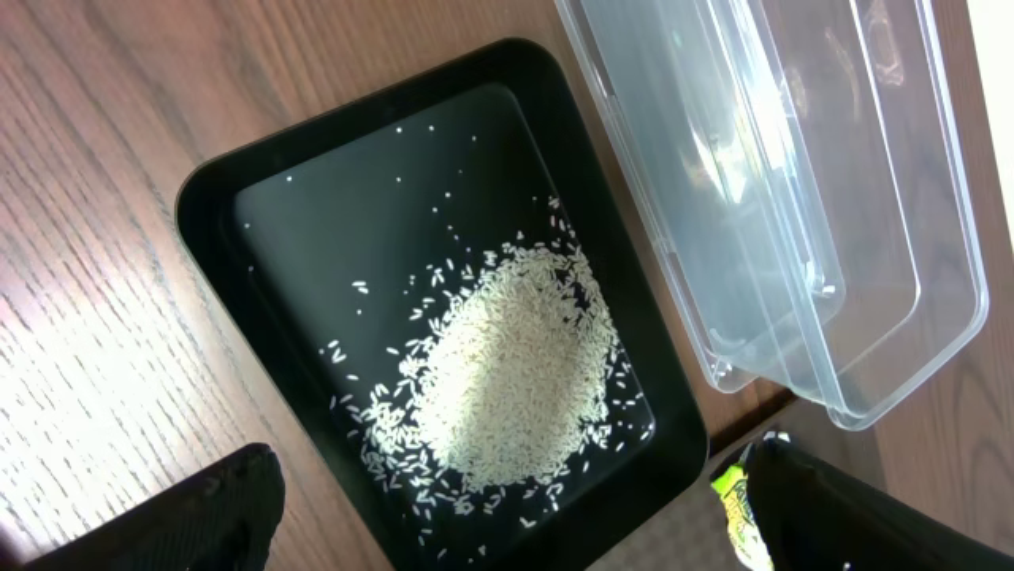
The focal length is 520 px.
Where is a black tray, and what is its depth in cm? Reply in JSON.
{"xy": [222, 206], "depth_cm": 23.8}
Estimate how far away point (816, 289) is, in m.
0.39
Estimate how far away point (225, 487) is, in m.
0.08
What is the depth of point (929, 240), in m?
0.30
